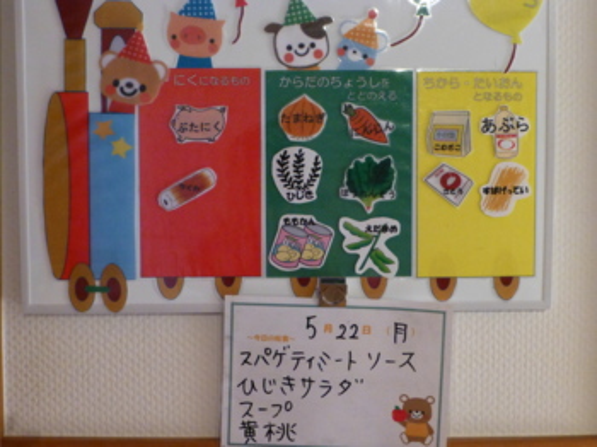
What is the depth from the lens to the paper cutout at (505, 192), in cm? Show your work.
Edge pixels: (505, 162), (505, 216)
Physical size across the view ≈ 6.8 cm
Apparent size = 216 - 162 = 54 px
Focal length ≈ 690 px
Distance = focal length · physical size / apparent size = 690 · 6.8 / 54 = 86.9 cm
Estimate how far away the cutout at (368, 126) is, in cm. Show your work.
Edge pixels: (341, 112), (394, 126)
Physical size across the view ≈ 6.8 cm
Apparent size = √((394 - 341)² + (126 - 112)²) = 55 px
Distance = focal length · physical size / apparent size = 690 · 6.8 / 55 = 85.3 cm
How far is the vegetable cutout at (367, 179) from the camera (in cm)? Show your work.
Edge pixels: (368, 154), (368, 212)
Physical size across the view ≈ 7.3 cm
Apparent size = 212 - 154 = 58 px
Distance = focal length · physical size / apparent size = 690 · 7.3 / 58 = 86.8 cm
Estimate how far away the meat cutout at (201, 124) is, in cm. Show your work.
Edge pixels: (169, 123), (226, 123)
Physical size across the view ≈ 6.9 cm
Apparent size = 226 - 169 = 57 px
Distance = focal length · physical size / apparent size = 690 · 6.9 / 57 = 83.5 cm
